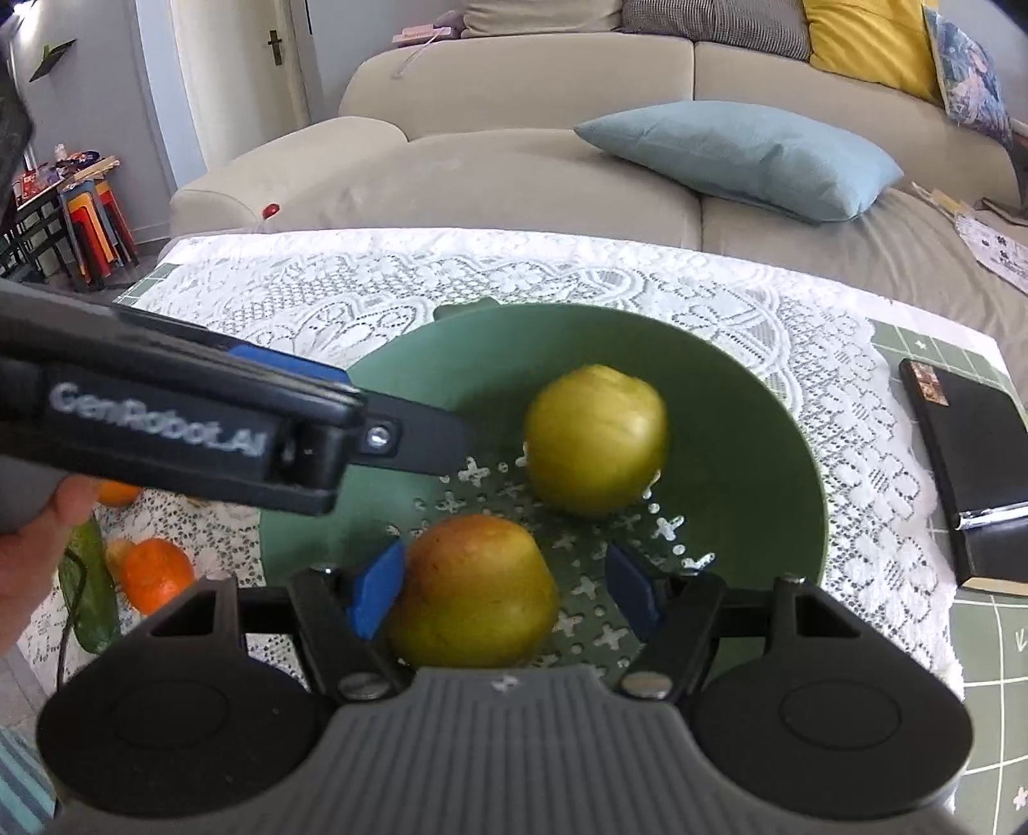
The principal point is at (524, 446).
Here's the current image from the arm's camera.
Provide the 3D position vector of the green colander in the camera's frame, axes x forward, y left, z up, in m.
(0.185, -0.096, -0.028)
